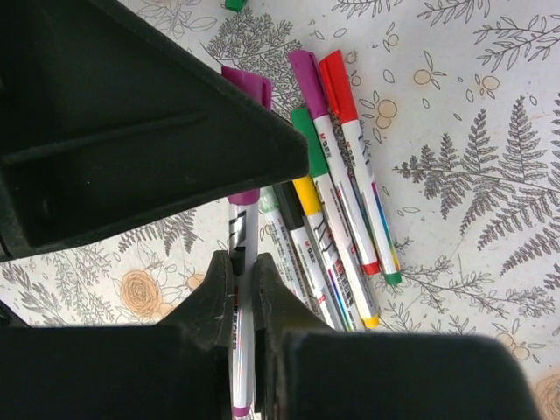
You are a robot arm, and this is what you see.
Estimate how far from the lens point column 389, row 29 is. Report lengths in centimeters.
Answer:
~21.8 centimeters
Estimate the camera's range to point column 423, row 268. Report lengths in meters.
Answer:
~0.233 meters
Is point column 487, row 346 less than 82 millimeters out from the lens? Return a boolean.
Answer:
True
